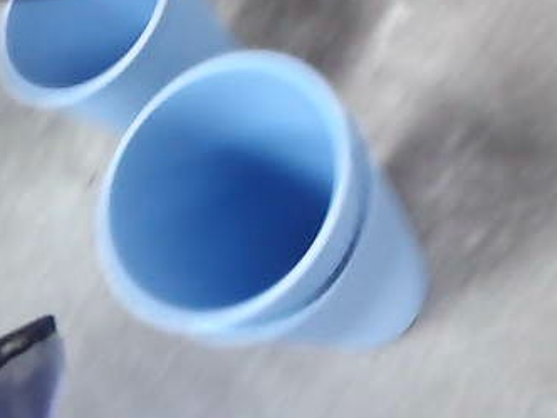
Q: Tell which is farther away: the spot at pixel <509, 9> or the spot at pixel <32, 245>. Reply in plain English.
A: The spot at pixel <32, 245> is more distant.
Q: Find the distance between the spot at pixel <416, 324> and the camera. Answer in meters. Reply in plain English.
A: About 0.315 meters from the camera.
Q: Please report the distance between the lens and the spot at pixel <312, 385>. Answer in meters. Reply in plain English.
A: About 0.327 meters.
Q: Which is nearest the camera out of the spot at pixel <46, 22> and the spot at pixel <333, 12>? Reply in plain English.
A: The spot at pixel <46, 22> is closest.
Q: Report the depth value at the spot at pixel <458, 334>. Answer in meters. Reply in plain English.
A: The camera is 0.306 meters from the spot at pixel <458, 334>.
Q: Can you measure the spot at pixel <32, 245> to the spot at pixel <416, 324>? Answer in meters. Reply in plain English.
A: 0.225 meters or so.
